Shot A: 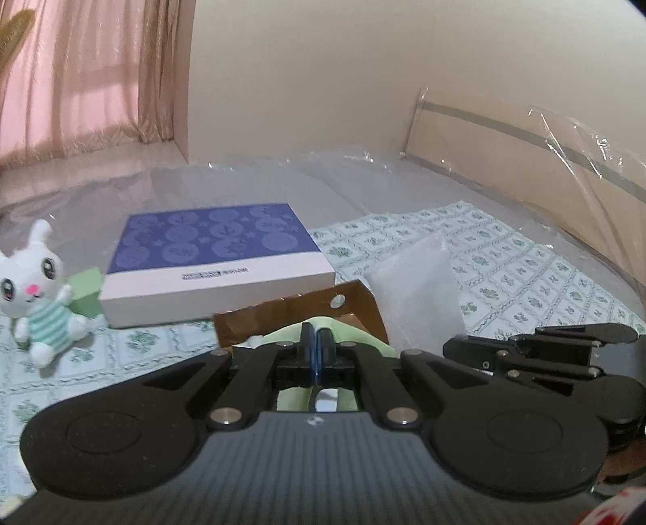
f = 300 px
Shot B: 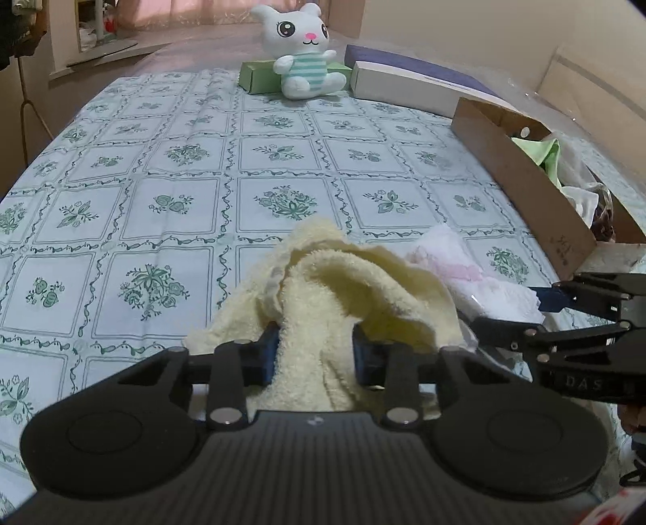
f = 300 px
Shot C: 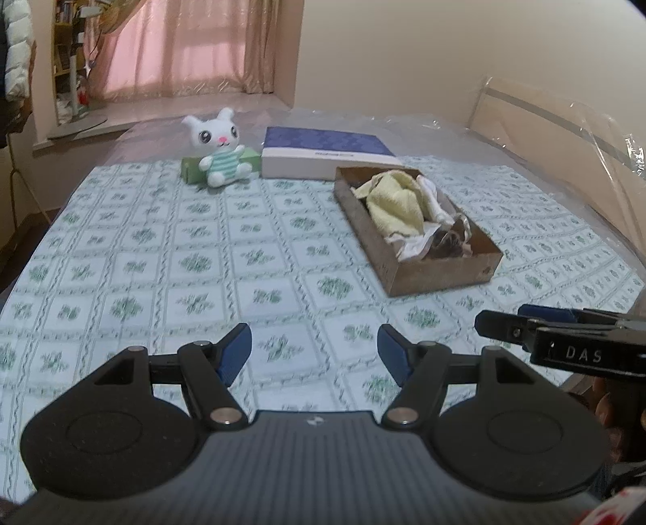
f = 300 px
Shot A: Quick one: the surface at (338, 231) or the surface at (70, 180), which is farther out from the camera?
The surface at (70, 180)
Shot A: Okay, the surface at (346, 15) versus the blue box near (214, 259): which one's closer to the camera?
The blue box near (214, 259)
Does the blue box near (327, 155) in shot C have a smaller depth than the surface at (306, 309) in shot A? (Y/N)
N
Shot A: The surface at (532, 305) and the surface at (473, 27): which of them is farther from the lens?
The surface at (473, 27)
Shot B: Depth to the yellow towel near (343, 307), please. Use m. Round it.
Around 0.14 m
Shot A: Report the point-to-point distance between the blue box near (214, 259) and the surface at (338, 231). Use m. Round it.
Around 0.33 m
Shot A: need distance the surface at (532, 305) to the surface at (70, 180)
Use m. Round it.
Around 1.61 m
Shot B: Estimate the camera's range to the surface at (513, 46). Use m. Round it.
Around 1.08 m
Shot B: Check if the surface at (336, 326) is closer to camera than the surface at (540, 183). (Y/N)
Y
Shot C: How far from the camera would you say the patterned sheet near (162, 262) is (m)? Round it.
Around 0.43 m
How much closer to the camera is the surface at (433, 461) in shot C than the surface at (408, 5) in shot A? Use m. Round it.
1.11 m
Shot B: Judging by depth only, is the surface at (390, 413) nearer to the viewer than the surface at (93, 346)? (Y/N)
Y
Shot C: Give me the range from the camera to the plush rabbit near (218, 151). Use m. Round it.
Around 0.61 m
